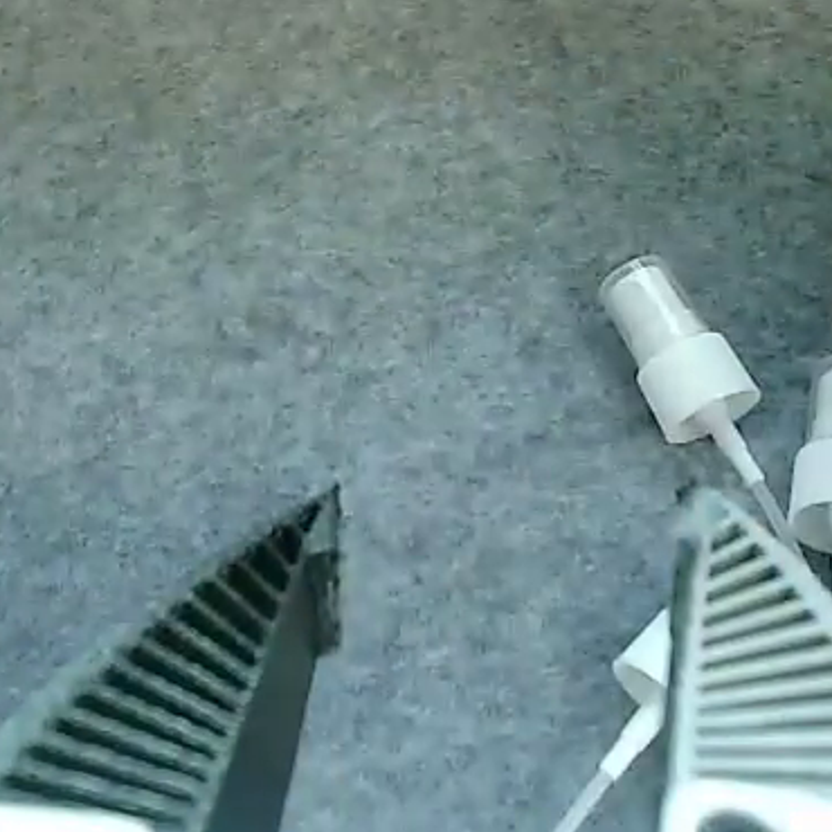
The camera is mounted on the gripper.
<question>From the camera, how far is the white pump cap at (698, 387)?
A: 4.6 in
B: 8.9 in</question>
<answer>B</answer>
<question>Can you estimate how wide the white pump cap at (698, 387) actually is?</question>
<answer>0.7 in</answer>
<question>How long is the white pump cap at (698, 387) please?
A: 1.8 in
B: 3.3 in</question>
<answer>A</answer>
